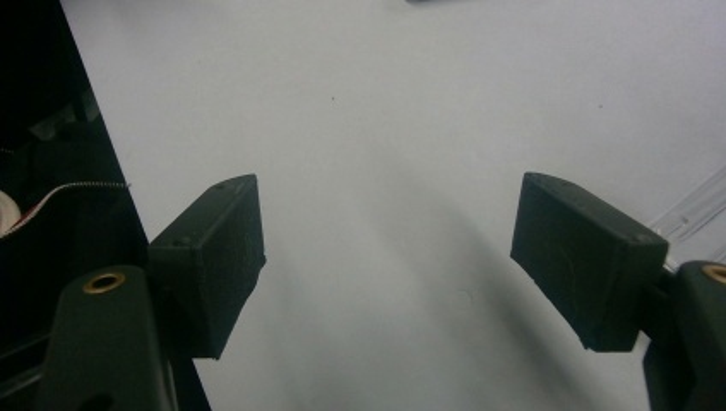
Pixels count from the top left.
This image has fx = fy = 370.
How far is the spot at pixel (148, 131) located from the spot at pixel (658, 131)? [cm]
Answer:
24 centimeters
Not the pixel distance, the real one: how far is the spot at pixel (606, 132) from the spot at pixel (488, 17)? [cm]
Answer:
8 centimeters
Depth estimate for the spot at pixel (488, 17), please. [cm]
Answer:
17 centimeters
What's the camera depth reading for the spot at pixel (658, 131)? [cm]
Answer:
13 centimeters
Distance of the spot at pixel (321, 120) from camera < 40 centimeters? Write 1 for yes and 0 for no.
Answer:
1
